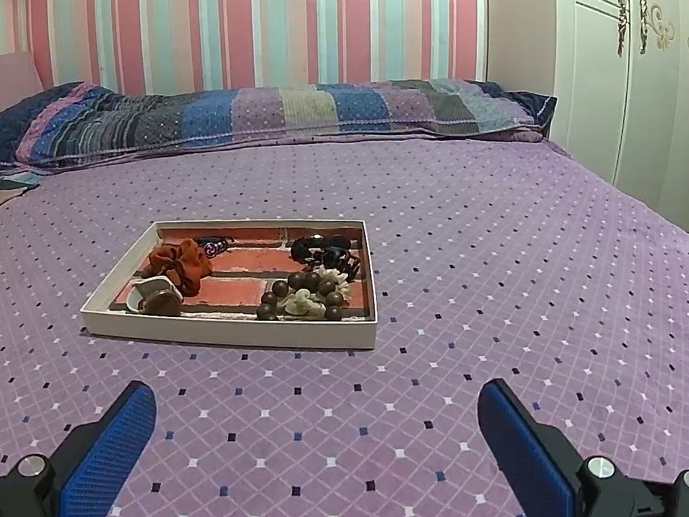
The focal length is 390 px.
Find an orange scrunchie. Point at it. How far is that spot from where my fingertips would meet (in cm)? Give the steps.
Where the fingertips would meet: at (315, 382), depth ≈ 12.9 cm
Orange scrunchie: at (184, 263), depth ≈ 47.0 cm
Ahead = object depth - fingertip depth = 47.0 - 12.9 = 34.1 cm
Right of the fingertips ≈ -16.0 cm
Down from the fingertips ≈ -4.9 cm
Total distance = √(ahead² + right² + down²) = √(34.1² + (-16.0)² + (-4.9)²) = 38.0 cm
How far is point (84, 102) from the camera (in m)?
1.42
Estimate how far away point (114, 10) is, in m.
1.41
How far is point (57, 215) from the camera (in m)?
0.76
